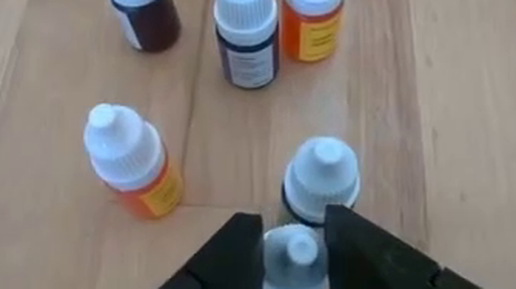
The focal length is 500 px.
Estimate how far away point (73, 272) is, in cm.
14.4
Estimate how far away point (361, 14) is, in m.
0.174
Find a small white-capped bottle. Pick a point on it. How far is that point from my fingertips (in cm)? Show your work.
Where the fingertips would meet: pixel (294, 223), depth: about 10.9 cm
Small white-capped bottle: pixel (136, 169), depth: about 12.0 cm
Ahead = object depth - fingertip depth = 12.0 - 10.9 = 1.1 cm
Right of the fingertips: about -3.7 cm
Down from the fingertips: about -1.1 cm
Straight-line distance = sqrt(ahead^2 + right^2 + down^2) = sqrt(1.1^2 + (-3.7)^2 + (-1.1)^2) = 4.0 cm
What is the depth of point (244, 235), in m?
0.088
